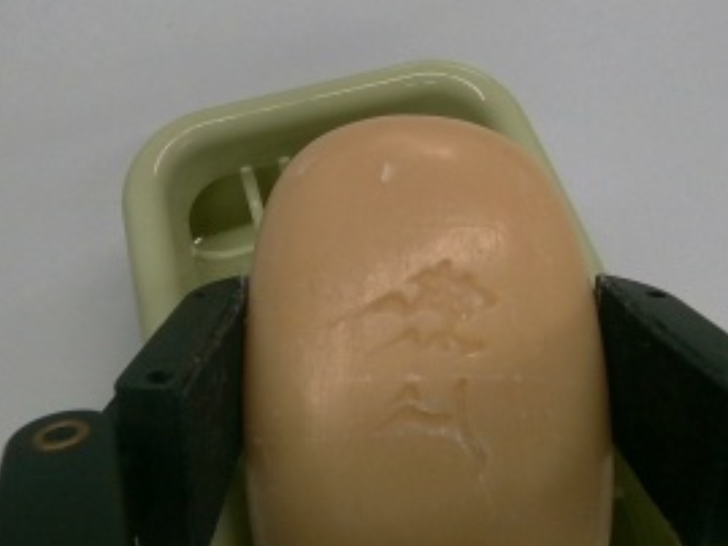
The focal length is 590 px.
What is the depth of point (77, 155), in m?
0.154
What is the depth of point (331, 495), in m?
0.074
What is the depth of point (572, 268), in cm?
8.9
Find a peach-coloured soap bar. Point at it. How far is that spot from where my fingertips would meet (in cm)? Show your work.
Where the fingertips would meet: at (410, 323), depth ≈ 11.4 cm
Peach-coloured soap bar: at (428, 439), depth ≈ 7.5 cm
Forward = object depth − fingertip depth = 7.5 − 11.4 = -3.9 cm
Right of the fingertips ≈ -0.1 cm
Down from the fingertips ≈ 1.2 cm
Distance = √(forward² + right² + down²) = √((-3.9)² + (-0.1)² + 1.2²) = 4.1 cm
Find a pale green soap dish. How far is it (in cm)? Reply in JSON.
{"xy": [209, 160], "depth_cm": 12.4}
